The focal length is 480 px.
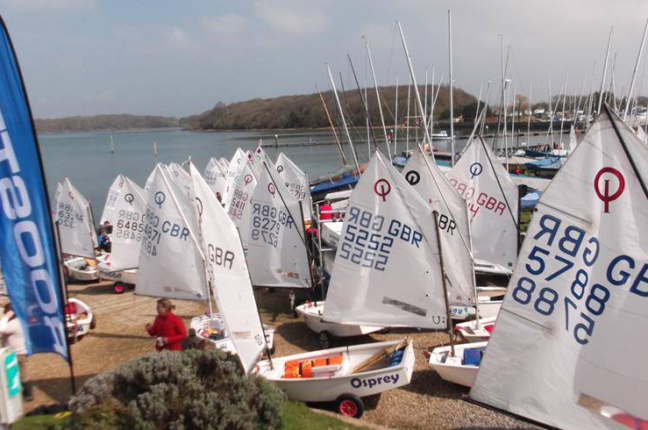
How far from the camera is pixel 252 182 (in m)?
15.6

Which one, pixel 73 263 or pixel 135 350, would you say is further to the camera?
pixel 73 263

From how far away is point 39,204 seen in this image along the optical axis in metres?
4.70

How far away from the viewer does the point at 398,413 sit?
8481mm

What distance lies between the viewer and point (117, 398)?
5.83 m

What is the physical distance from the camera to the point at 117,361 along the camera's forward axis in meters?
10.6

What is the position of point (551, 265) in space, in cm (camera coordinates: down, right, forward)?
(52, 233, 490)

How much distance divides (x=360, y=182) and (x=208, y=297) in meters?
4.66

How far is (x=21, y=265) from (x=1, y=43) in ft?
6.83

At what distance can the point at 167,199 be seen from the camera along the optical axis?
11452 mm

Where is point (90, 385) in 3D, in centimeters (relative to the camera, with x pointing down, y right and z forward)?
(208, -285, 594)

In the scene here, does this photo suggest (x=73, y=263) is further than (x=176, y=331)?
Yes

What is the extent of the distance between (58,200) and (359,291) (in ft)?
46.5

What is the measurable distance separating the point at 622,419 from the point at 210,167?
26874mm

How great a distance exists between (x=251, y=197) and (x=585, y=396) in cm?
1093

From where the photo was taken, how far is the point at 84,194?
52719 mm

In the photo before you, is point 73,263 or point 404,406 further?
point 73,263

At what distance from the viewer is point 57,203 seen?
60.5 feet

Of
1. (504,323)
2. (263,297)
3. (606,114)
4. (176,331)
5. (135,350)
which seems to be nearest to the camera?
(606,114)

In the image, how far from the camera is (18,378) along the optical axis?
3.84 metres

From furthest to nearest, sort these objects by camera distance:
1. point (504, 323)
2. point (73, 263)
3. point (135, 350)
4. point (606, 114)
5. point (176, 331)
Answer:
1. point (73, 263)
2. point (135, 350)
3. point (176, 331)
4. point (504, 323)
5. point (606, 114)

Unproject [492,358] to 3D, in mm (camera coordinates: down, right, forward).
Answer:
(1576, 1852, 5270)

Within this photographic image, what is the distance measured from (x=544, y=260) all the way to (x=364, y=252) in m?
4.64
